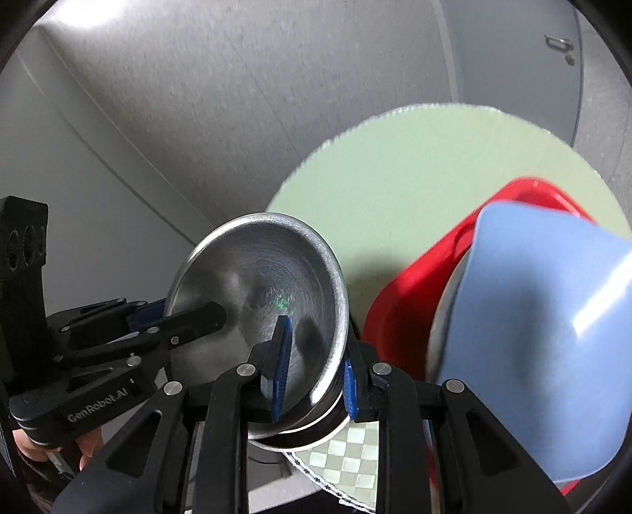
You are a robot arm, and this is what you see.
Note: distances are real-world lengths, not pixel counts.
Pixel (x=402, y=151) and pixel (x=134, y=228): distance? The distance is about 107.4 cm.
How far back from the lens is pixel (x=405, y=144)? About 37.5 cm from the camera.
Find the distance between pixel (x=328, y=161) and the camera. Close to 43.4 cm.
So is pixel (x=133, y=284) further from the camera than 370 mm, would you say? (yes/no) yes
